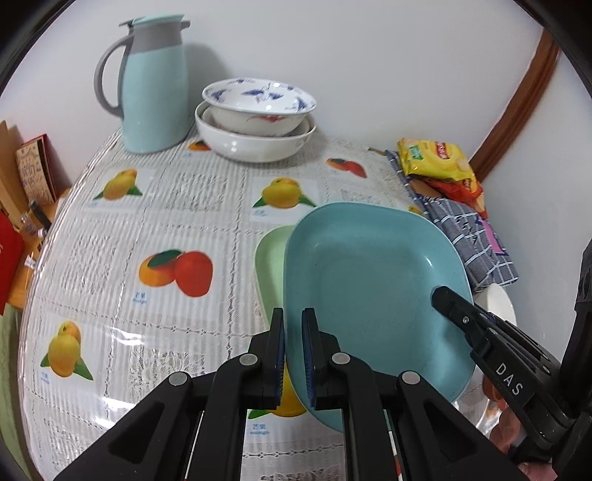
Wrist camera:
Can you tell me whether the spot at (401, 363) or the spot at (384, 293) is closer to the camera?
The spot at (401, 363), by the look of it.
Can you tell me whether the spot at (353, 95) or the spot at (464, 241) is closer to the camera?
The spot at (464, 241), by the look of it.
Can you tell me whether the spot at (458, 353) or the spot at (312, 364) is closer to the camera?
The spot at (312, 364), by the look of it.
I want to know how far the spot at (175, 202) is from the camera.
About 25.9 centimetres.
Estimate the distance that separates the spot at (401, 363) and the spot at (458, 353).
roughly 4.6 centimetres
